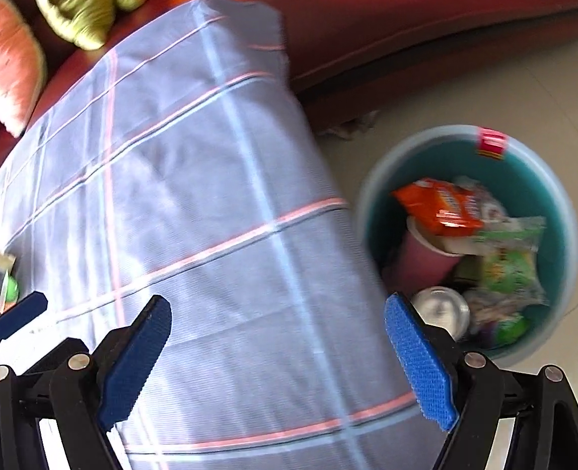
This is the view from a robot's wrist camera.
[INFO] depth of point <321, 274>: 8.3in
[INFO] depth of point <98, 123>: 13.8in
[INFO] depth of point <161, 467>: 7.8in
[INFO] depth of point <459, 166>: 12.0in
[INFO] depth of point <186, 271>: 9.5in
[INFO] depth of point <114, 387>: 2.6in
